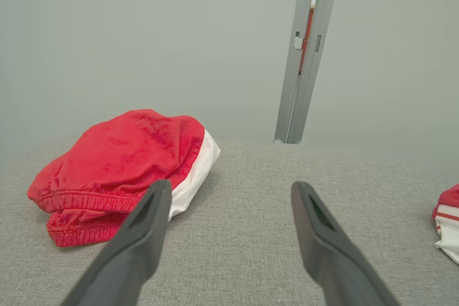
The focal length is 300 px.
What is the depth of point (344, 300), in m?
0.07
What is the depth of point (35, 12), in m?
0.65
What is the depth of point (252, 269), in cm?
24.3
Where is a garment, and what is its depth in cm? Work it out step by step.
Location: (144, 148)
Edge pixels: (40, 208), (212, 139)
Size in pixels = sqrt((212 - 40)**2 + (208 - 139)**2) = 185 px
Real size ~ 17.6 cm
Depth = focal length * real size / size in pixels = 300 * 17.6 / 185 = 28.5 cm
